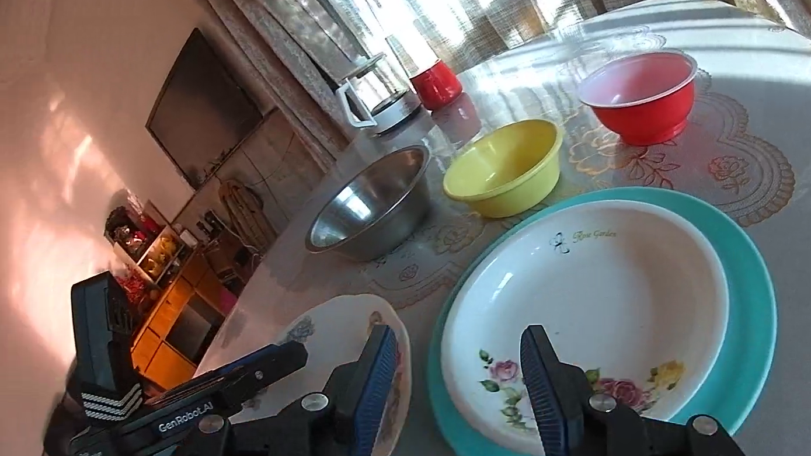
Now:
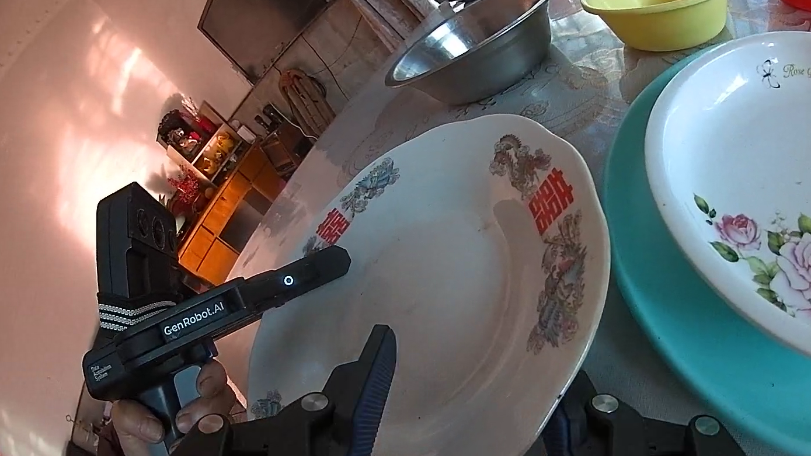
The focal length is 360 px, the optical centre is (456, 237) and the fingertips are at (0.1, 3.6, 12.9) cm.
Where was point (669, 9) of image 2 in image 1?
[499, 191]
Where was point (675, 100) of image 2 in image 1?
[475, 282]
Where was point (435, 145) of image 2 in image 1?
[334, 312]
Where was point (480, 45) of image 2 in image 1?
[366, 227]
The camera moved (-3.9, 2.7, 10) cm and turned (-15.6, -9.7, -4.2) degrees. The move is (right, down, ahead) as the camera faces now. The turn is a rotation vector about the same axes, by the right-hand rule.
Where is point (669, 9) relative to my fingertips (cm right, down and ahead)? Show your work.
In image 1: (499, 191)
Lens distortion: too large to triangulate
Depth ≈ 14.8 cm
Right of the camera ≈ 12.2 cm
Down from the camera ≈ -13.1 cm
From the fingertips = (right, down, depth) - fingertips = (12.2, -13.1, 14.8) - (0.1, 3.6, 12.9) = (12.1, -16.7, 1.9) cm
If I closed now, would that point be between the fingertips? no
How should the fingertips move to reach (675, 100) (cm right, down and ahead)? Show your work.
In image 1: (475, 282)
Lens distortion: too large to triangulate
Depth ≈ 11.4 cm
Right of the camera ≈ 8.6 cm
Down from the camera ≈ -5.4 cm
From the fingertips = (right, down, depth) - fingertips = (8.6, -5.4, 11.4) - (0.1, 3.6, 12.9) = (8.5, -9.0, -1.5) cm
If I closed now, would that point be between the fingertips? no
